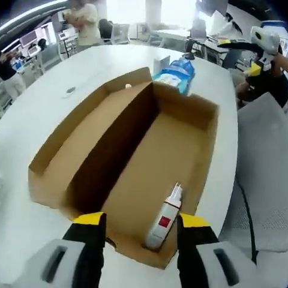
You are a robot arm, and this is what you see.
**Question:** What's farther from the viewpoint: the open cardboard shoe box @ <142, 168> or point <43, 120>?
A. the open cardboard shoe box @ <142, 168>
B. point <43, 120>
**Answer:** B

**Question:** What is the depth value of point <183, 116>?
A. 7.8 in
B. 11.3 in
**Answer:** B

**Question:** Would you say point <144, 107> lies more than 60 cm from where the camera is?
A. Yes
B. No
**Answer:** B

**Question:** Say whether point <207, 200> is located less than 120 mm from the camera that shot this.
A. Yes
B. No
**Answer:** B

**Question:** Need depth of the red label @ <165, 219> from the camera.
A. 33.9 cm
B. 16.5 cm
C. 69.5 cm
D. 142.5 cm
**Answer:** B

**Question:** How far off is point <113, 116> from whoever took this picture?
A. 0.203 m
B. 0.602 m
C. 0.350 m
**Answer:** A

